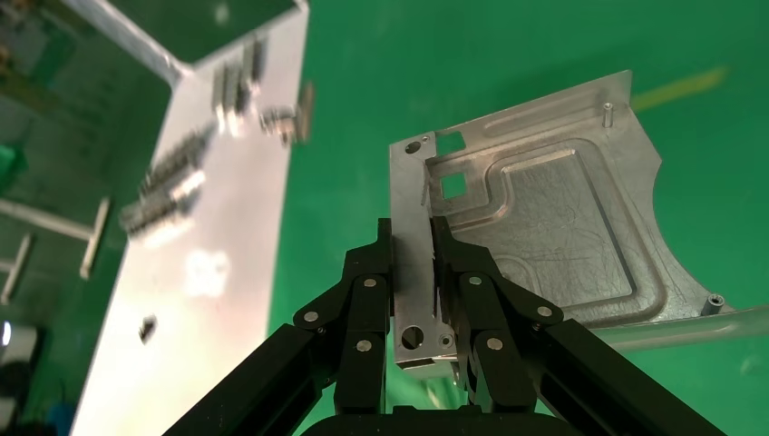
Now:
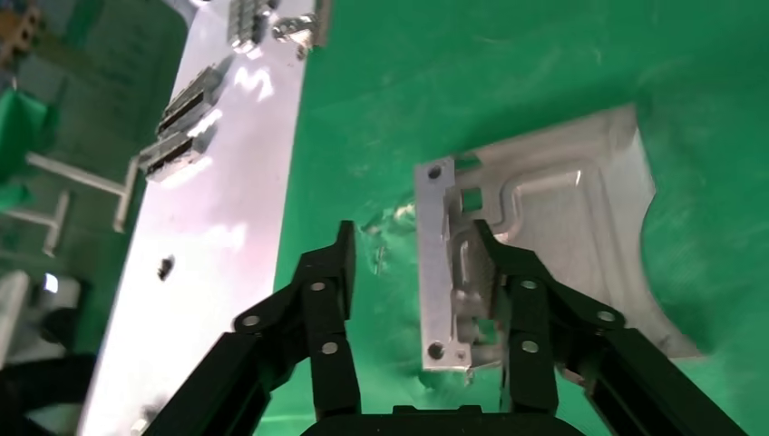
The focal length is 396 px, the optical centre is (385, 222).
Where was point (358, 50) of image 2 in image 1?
[355, 137]
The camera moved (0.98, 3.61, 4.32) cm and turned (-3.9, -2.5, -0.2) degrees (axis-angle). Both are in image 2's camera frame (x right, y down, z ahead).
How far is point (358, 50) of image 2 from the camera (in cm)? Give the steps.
Same point in image 1: (355, 137)
Lens distortion: small
Corrected for the turn = (355, 137) rotated by (3.9, 2.5, 0.2) degrees = (372, 108)
Disparity in y = 108 - 50 = 58 px
Pixels from centre = 108 - 222 = -114 px
Depth = (focal length * move down - pixels from centre * move ahead) / disparity = (396 * 3.61 - (-114) * 4.32) / 58 = (1429.56 - (-492.48)) / 58 = 1922.04 / 58 = 33.1 cm
